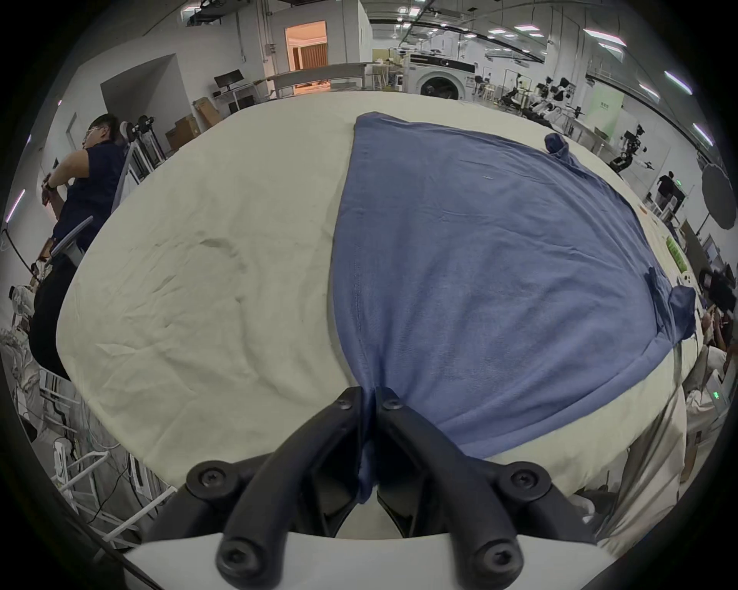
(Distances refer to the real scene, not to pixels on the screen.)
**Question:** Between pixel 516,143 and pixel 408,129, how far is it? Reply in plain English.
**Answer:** The Euclidean distance from pixel 408,129 to pixel 516,143 measures 0.223 metres.

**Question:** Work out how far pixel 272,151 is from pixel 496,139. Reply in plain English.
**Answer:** Between pixel 272,151 and pixel 496,139, the distance is 0.405 metres.

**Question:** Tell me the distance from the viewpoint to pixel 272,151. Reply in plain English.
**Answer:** Pixel 272,151 has a depth from the camera of 0.279 metres.

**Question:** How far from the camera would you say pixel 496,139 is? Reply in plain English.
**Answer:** The photo places pixel 496,139 at a depth of 0.299 metres.

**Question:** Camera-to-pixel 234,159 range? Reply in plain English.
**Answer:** Relative to the camera, pixel 234,159 sits at a depth of 0.277 metres.

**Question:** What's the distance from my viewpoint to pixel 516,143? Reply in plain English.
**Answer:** From the viewpoint of this photo, pixel 516,143 is 0.296 metres away.

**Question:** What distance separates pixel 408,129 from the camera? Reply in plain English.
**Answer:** In camera coordinates, pixel 408,129 has a depth of 0.306 metres.

